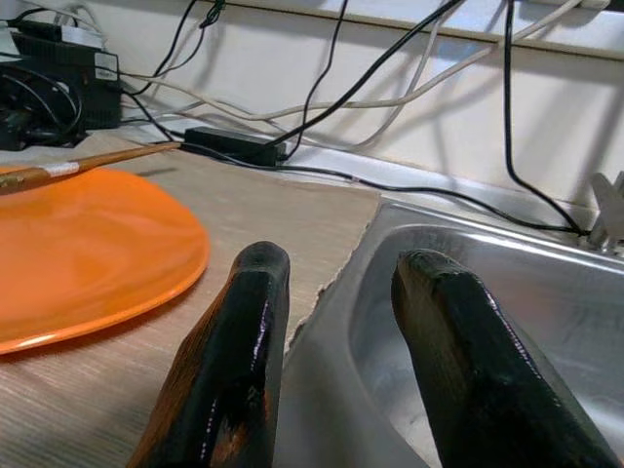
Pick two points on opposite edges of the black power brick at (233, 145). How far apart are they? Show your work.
Actual size ≈ 14.1 cm
Edge pixels: (184, 137), (283, 155)
Size in pixels = √((283 − 184)² + (155 − 137)²) = 101 px
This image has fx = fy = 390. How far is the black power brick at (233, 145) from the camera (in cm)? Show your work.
Depth = focal length × actual size / size in pixels = 390 × 14.1 / 101 = 54.4 cm
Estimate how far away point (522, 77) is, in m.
0.466
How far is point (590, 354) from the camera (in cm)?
42.6
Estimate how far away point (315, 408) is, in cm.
14.6
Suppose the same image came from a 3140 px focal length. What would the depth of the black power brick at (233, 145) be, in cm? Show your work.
Depth = focal length × actual size / size in pixels = 3140 × 14.1 / 101 = 438.4 cm
